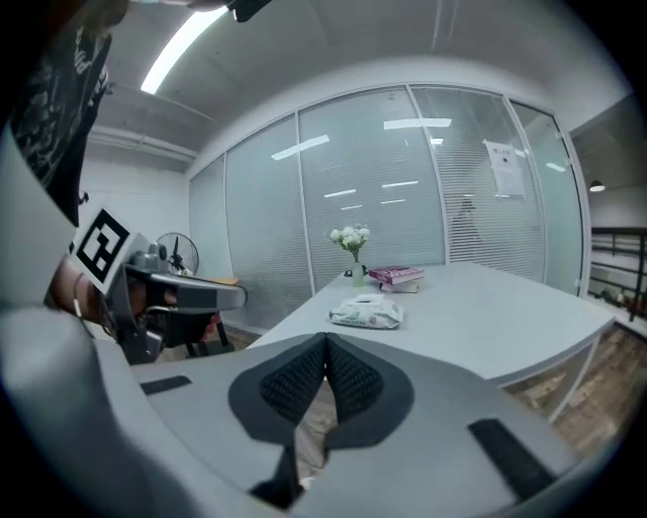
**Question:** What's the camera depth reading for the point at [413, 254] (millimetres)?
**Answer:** About 1048 mm

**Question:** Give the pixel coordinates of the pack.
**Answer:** [365, 314]

